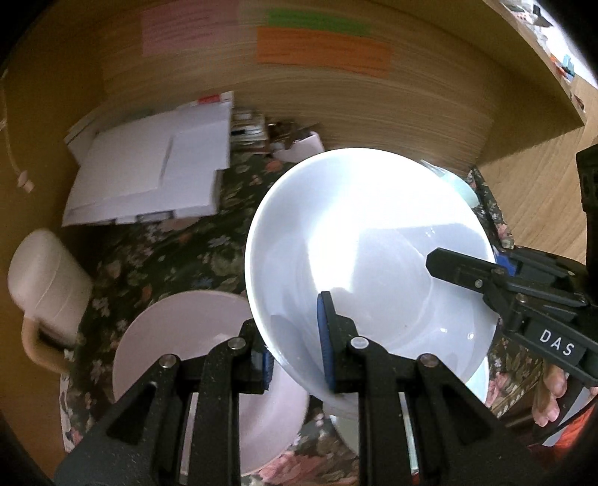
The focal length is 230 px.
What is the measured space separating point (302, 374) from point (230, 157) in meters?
0.232

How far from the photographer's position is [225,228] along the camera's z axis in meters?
0.303

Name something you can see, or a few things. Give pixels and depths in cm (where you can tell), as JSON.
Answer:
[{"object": "pink plate", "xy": [187, 337]}, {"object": "pale mug", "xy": [45, 284]}, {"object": "large white plate", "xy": [366, 254], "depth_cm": 14.5}]

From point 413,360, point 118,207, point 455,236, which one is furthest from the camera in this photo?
point 118,207

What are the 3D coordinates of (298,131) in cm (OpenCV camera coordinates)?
(-0.2, -15.7, 30.3)

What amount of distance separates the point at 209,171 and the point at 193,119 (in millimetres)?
88

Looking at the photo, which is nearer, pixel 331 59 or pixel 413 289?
pixel 413 289

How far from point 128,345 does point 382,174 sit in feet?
0.774

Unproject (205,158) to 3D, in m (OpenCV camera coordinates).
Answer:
(-0.087, -0.076, 0.190)

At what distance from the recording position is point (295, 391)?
6.26 inches

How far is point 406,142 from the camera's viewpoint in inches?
15.25

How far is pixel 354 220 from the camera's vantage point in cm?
14.9

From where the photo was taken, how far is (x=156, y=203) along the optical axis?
0.170 meters

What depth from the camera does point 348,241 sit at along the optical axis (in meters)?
0.147

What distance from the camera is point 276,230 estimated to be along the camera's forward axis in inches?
4.50

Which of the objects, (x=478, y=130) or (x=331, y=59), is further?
(x=478, y=130)

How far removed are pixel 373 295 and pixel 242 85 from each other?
33.1cm

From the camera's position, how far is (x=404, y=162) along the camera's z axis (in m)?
0.132
